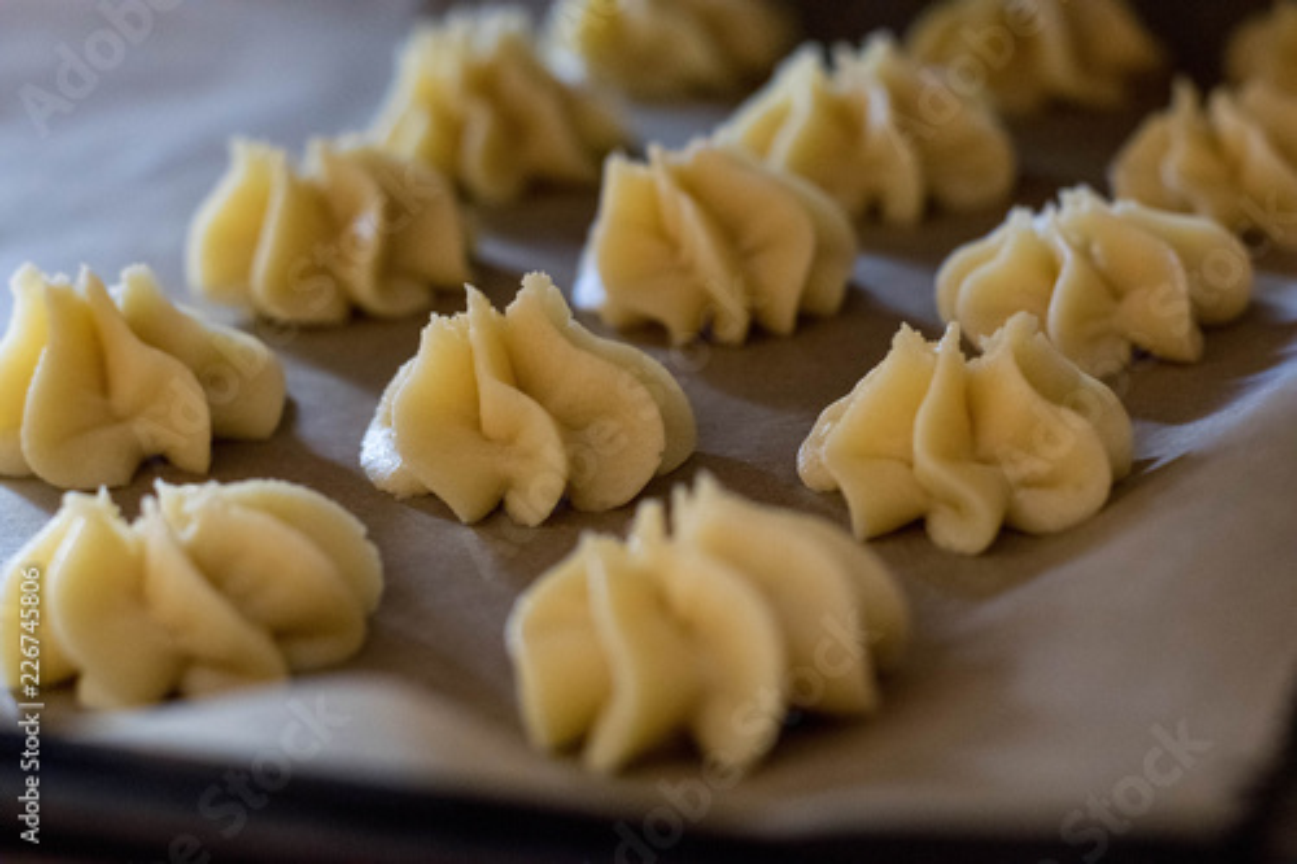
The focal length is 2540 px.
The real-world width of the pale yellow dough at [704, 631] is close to 1.7 inches.
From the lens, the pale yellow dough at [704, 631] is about 11.1 inches away.
